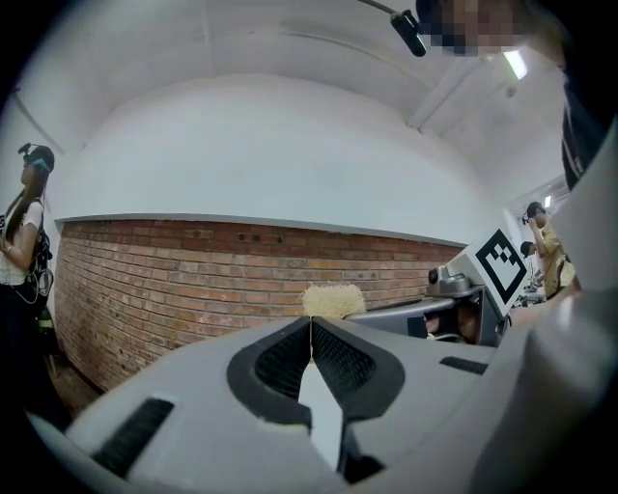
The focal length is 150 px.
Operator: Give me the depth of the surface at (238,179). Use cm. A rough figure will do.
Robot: 62 cm.
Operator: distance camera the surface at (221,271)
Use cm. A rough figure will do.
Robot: 64 cm.
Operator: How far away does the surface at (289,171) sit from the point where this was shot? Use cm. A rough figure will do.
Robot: 68 cm.
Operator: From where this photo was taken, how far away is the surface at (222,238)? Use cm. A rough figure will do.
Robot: 68 cm.
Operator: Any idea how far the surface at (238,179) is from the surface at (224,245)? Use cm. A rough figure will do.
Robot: 33 cm.
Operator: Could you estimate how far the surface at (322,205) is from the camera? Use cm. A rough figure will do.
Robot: 67 cm.
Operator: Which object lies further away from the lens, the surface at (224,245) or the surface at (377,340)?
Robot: The surface at (224,245).
